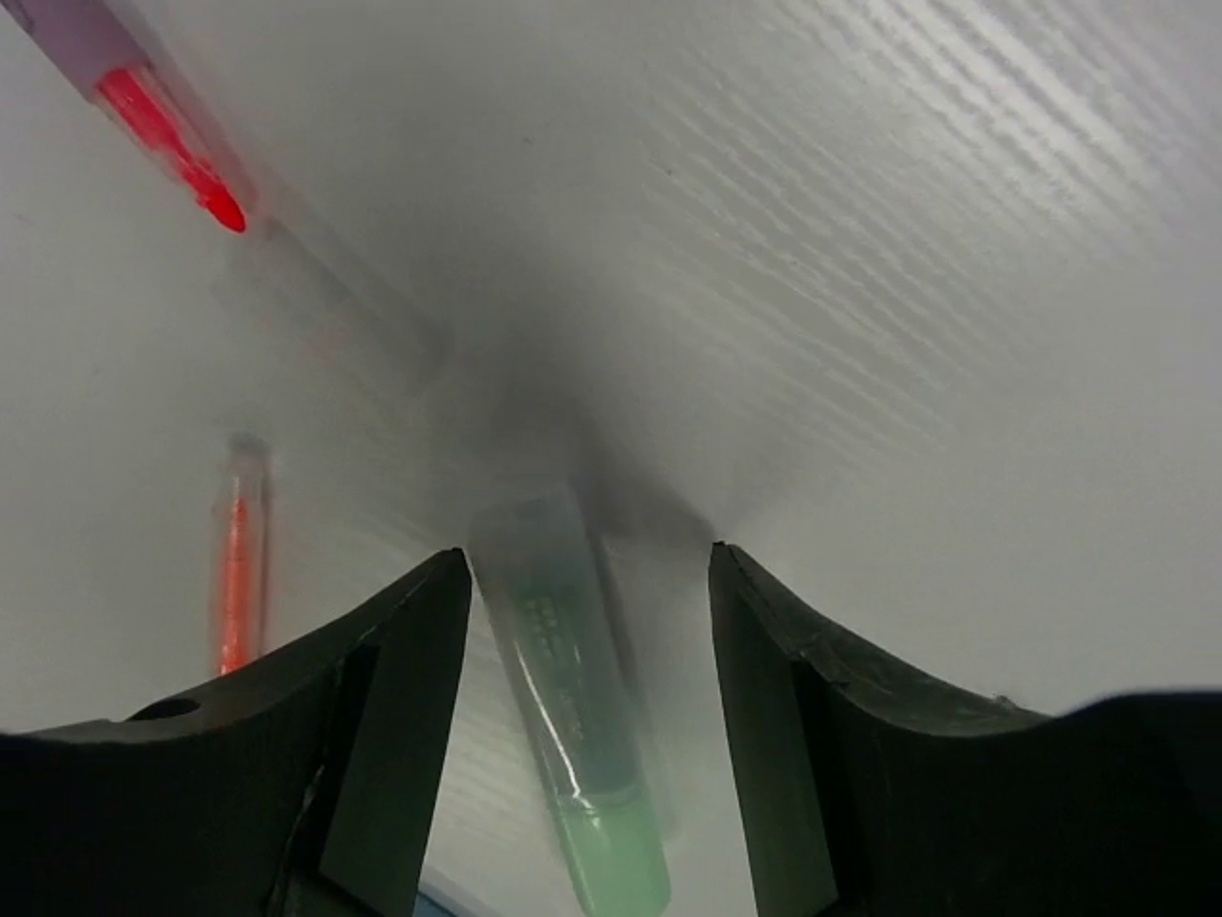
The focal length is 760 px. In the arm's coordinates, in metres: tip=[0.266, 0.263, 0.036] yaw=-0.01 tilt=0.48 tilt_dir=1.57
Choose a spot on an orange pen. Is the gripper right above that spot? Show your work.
Orange pen: at (243, 497)
Where the gripper would land: (589, 546)
Gap right in the picture ≈ -0.069 m
Gap up in the picture ≈ 0.012 m
Picture right, in the arm's axes = (cos(yaw), sin(yaw)) = (cos(-0.01), sin(-0.01)) = (1.000, -0.010)
Picture up, in the arm's axes = (-sin(yaw), cos(yaw)) = (0.010, 1.000)
Move = gap right × picture right + gap up × picture up = -0.069 × (1.000, -0.010) + 0.012 × (0.010, 1.000) = (-0.069, 0.013) m
Target = tip + move = (0.266, 0.263) + (-0.069, 0.013) = (0.197, 0.276) m
Distance to move = √((-0.069)² + 0.013²) = 0.070 m
Lined up (within 0.02 m)? 0.070 ≥ 0.02, so no
